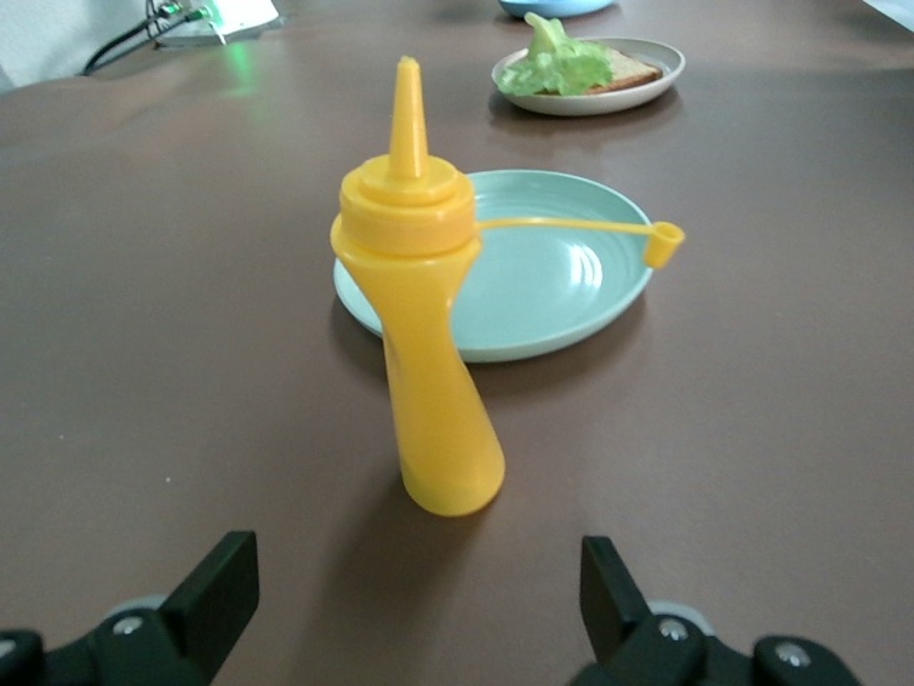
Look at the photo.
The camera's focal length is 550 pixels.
how far from the yellow bottle at [422, 343] are the gripper tips right now
Measure in centimetres. Leave out the unit.
6.0
